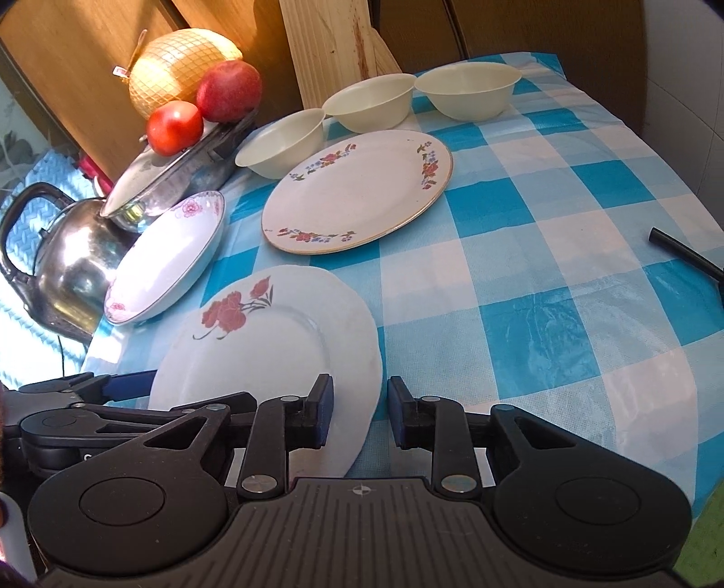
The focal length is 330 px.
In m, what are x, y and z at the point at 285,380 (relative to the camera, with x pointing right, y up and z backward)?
(-0.039, -0.039, -0.171)

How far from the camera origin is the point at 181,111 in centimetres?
29.3

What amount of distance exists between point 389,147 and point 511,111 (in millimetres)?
144

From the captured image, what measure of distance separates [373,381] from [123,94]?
0.677m

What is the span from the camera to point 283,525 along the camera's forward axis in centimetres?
4.5

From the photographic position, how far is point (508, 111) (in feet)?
0.961

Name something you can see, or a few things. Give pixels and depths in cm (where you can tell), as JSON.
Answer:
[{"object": "flat floral plate", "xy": [358, 190], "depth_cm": 27.9}, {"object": "steel kettle", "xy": [64, 258]}, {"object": "wooden board", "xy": [335, 45], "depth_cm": 34.2}, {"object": "deep pink-rimmed plate", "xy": [168, 258], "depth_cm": 35.9}]

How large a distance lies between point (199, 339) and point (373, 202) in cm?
16.7

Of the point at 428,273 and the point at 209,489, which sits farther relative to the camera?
the point at 428,273

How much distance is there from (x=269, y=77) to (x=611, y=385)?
22.57 inches

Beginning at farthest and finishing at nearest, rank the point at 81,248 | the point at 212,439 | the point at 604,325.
1. the point at 81,248
2. the point at 604,325
3. the point at 212,439

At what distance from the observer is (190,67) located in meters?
0.305

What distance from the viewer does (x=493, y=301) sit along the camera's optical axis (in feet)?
0.593

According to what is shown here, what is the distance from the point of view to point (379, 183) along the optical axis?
27.4 centimetres

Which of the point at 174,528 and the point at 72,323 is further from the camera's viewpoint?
the point at 72,323

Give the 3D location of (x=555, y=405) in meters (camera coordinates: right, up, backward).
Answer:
(0.093, -0.047, -0.136)

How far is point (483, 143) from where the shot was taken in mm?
269

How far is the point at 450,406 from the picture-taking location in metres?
0.091
